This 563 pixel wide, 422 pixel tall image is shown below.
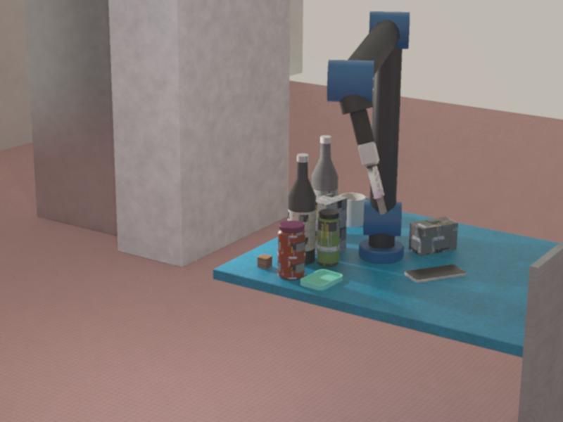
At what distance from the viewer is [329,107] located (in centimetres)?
783.5

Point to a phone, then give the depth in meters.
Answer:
(435,273), 3.202 meters

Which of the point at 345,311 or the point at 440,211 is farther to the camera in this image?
the point at 440,211

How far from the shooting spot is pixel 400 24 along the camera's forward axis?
3.068 metres

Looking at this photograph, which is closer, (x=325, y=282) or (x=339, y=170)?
(x=325, y=282)

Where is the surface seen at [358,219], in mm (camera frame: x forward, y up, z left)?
(3579, -26, -229)

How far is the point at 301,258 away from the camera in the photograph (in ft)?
10.350

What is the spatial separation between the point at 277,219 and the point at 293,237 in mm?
2501

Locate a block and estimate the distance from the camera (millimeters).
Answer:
(264, 261), 3237 millimeters

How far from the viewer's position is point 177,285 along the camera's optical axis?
4.854 meters

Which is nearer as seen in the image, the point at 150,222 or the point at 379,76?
the point at 379,76

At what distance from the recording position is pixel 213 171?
201.36 inches

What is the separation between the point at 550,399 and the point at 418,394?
3.411 ft

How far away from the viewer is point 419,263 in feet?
10.812

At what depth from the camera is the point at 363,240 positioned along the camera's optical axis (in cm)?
336.2

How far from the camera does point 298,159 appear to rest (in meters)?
3.211

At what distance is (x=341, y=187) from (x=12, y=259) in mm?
1816

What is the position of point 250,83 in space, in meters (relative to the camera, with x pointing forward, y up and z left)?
(5.230, 0.556, 0.136)

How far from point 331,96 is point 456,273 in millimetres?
726
